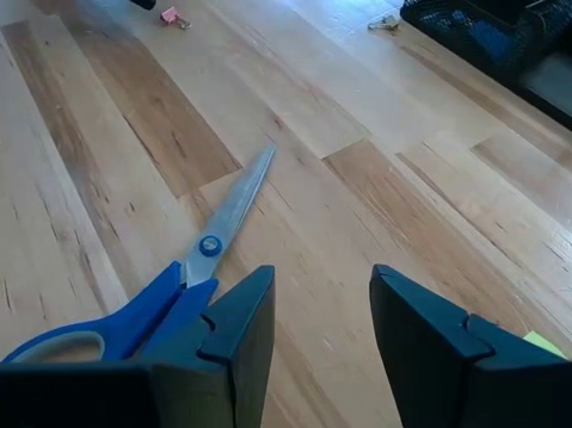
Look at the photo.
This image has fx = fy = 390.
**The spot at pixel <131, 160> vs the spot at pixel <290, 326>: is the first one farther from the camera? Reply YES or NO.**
YES

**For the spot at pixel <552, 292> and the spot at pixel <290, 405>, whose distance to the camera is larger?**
the spot at pixel <552, 292>

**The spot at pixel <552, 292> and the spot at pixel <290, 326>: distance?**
about 0.135 m

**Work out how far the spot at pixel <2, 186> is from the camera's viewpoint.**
about 0.217 m

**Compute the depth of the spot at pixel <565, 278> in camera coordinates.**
about 0.200 m

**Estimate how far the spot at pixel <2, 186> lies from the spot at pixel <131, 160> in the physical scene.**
about 0.070 m

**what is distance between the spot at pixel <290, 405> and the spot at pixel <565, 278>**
about 0.157 m

